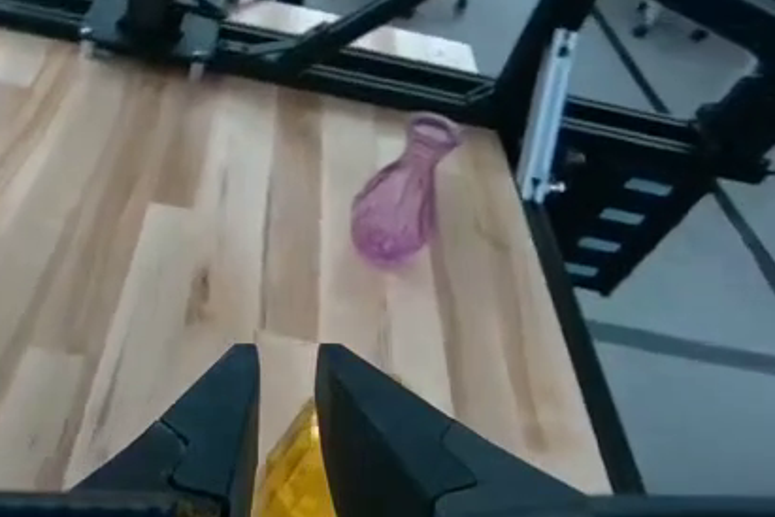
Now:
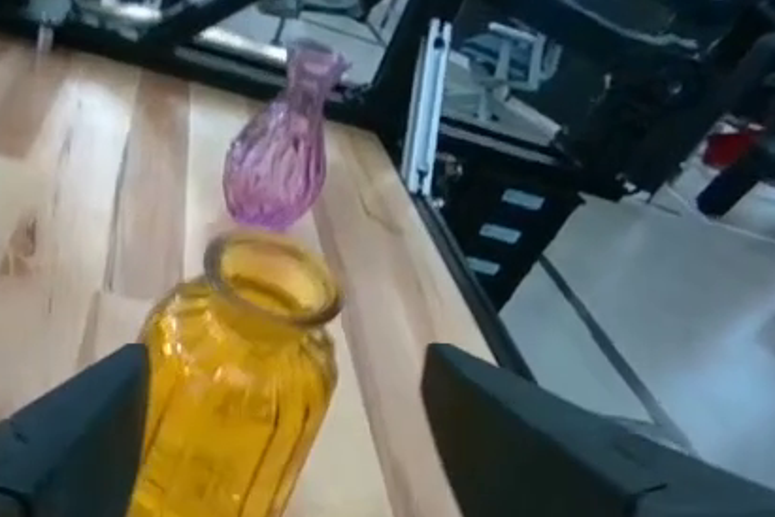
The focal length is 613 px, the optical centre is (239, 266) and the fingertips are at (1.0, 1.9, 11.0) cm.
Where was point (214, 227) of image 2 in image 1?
[343, 258]
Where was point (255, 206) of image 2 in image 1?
[376, 246]
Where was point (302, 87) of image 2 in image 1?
[420, 157]
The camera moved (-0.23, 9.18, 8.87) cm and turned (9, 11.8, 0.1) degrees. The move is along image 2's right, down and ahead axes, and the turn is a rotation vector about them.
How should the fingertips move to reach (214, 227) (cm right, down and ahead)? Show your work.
In image 1: (343, 258)
Lens distortion: small
Corrected for the turn = (343, 258) rotated by (-9, -11.8, -0.1) degrees = (216, 355)
Shift in y = 355 - 227 = 128 px
Pixels from centre = 355 - 266 = 89 px
Depth = (focal length × move down - pixels from centre × move ahead) / shift = (613 × 9.18 - 89 × 8.87) / 128 = (5627.34 - 789.43) / 128 = 4837.91 / 128 = 37.8 cm
Right of the camera = (x - centre x) × depth / focal length = (214 - 239) × 37.8 / 613 = -1.5 cm
Down from the camera = (y - centre y) × depth / focal length = (227 - 266) × 37.8 / 613 = -2.4 cm
From the fingertips = (right, down, depth) - fingertips = (-1.5, -2.4, 37.8) - (1.0, 1.9, 11.0) = (-2.5, -4.3, 26.8) cm
Between the fingers? no
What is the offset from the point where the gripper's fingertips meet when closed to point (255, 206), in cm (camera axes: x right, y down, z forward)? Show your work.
In image 1: (376, 246)
Lens distortion: small
Corrected for the turn = (376, 246) rotated by (-9, -11.8, -0.1) degrees = (248, 342)
Shift in y = 342 - 206 = 136 px
Pixels from centre = 342 - 266 = 76 px
Depth = (focal length × move down - pixels from centre × move ahead) / shift = (613 × 9.18 - 76 × 8.87) / 136 = (5627.34 - 674.12) / 136 = 4953.22 / 136 = 36.4 cm
Right of the camera = (x - centre x) × depth / focal length = (255 - 239) × 36.4 / 613 = 1.0 cm
Down from the camera = (y - centre y) × depth / focal length = (206 - 266) × 36.4 / 613 = -3.6 cm
From the fingertips = (right, down, depth) - fingertips = (1.0, -3.6, 36.4) - (1.0, 1.9, 11.0) = (0.0, -5.5, 25.4) cm
Between the fingers? no
